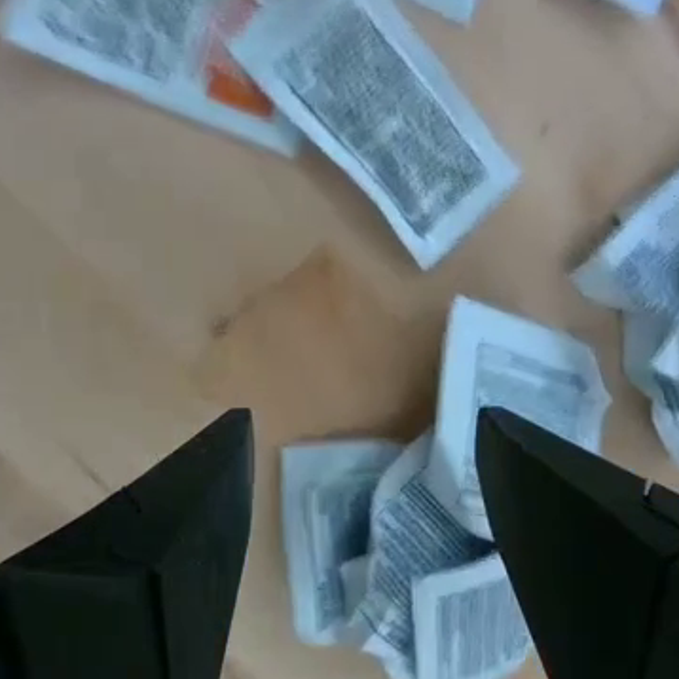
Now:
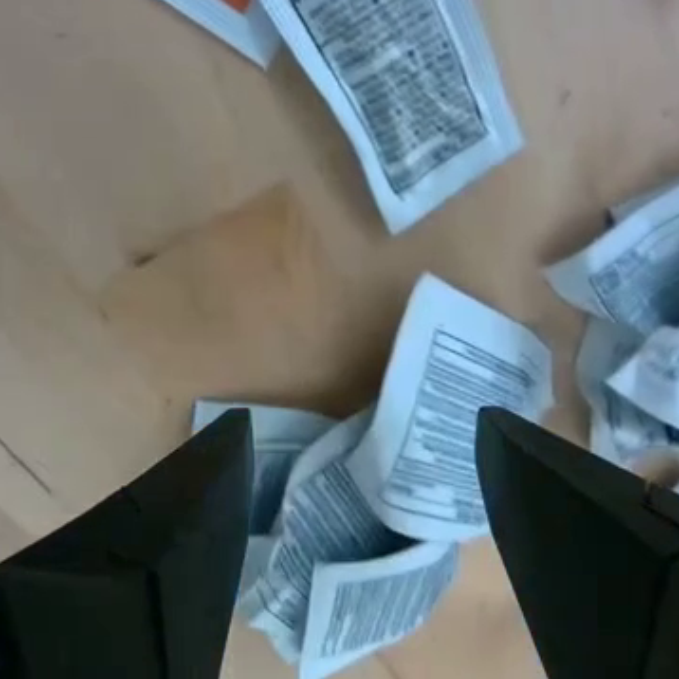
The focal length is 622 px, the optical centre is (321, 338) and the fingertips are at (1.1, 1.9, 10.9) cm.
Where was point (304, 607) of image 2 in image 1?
[410, 628]
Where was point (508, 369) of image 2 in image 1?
[558, 374]
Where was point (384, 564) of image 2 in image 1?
[476, 572]
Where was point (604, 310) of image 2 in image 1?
[631, 302]
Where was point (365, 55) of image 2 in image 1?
[371, 132]
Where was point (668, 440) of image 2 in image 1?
out of view
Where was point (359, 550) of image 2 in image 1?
[452, 563]
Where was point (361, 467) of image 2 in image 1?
[436, 481]
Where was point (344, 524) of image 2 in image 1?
[432, 538]
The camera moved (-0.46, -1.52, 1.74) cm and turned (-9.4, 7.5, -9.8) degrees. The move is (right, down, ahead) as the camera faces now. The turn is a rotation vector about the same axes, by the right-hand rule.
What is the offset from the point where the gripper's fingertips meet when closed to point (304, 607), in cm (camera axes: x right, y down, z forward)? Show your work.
In image 1: (410, 628)
Lens distortion: small
Without the rotation = (410, 628) rotated by (9.4, -7.5, 9.8) degrees = (286, 514)
Shift in y = 514 - 607 = -93 px
Pixels from centre = 514 - 338 = 176 px
Depth = (focal length × move down - pixels from centre × move ahead) / shift = (622 × (-1.52) - 176 × 1.74) / (-93) = (-945.44 - 306.24) / (-93) = -1251.68 / (-93) = 13.5 cm
Right of the camera = (x - centre x) × depth / focal length = (304 - 321) × 13.5 / 622 = -0.4 cm
Down from the camera = (y - centre y) × depth / focal length = (607 - 338) × 13.5 / 622 = 5.8 cm
From the fingertips = (right, down, depth) - fingertips = (-0.4, 5.8, 13.5) - (1.1, 1.9, 10.9) = (-1.5, 3.9, 2.6) cm
Would closing now pinch that exact spot? no
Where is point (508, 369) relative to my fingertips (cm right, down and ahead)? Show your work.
In image 1: (558, 374)
Lens distortion: small
Without the rotation = (558, 374) rotated by (9.4, -7.5, 9.8) degrees = (468, 304)
Shift in y = 304 - 369 = -65 px
Pixels from centre = 304 - 338 = -34 px
Depth = (focal length × move down - pixels from centre × move ahead) / shift = (622 × (-1.52) - (-34) × 1.74) / (-65) = (-945.44 - (-59.16)) / (-65) = -886.28 / (-65) = 13.6 cm
Right of the camera = (x - centre x) × depth / focal length = (508 - 321) × 13.6 / 622 = 4.1 cm
Down from the camera = (y - centre y) × depth / focal length = (369 - 338) × 13.6 / 622 = 0.7 cm
From the fingertips = (right, down, depth) - fingertips = (4.1, 0.7, 13.6) - (1.1, 1.9, 10.9) = (3.0, -1.2, 2.7) cm
Would closing now pinch that exact spot? no
